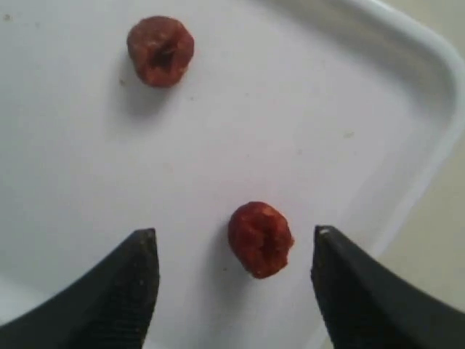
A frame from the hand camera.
Q1. Is 8 centimetres more than the distance from the fingertips to the tray located at (435, 69)?
A1. No

